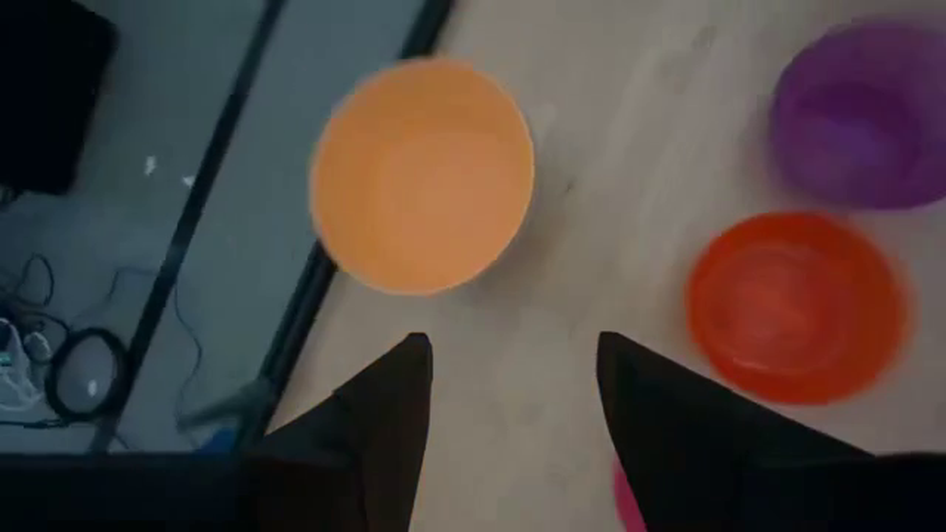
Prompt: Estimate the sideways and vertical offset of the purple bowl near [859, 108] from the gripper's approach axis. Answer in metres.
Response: To center the purple bowl near [859, 108] on the tool axis, the gripper moves 0.241m to the right and 0.049m up.

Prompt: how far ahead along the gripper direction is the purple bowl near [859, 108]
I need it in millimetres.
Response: That'd be 233mm.

